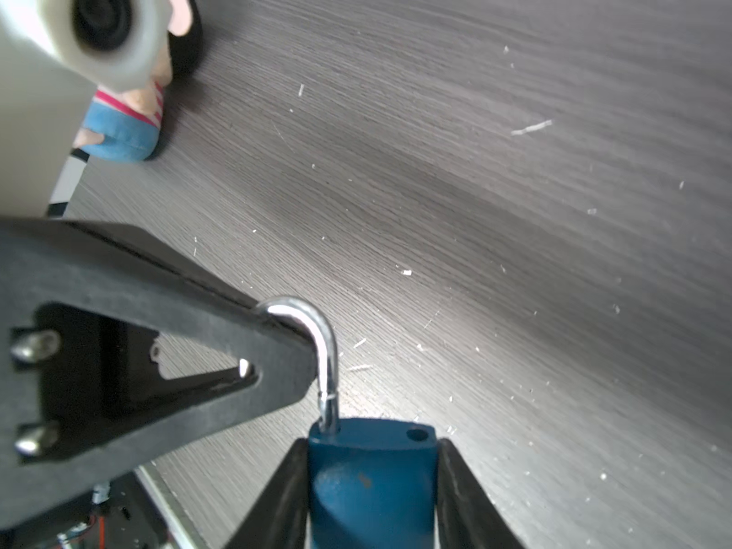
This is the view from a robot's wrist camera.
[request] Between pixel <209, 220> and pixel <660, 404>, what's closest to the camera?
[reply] Pixel <660, 404>.
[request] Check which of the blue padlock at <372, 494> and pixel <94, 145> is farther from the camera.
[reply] Pixel <94, 145>.
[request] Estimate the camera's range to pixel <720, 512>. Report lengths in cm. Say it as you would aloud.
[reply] Fourteen centimetres.
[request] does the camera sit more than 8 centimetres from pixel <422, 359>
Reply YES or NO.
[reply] YES.
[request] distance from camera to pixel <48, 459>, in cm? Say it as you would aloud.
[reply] Seven centimetres.
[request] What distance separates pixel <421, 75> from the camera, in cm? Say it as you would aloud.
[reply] Twenty-three centimetres.
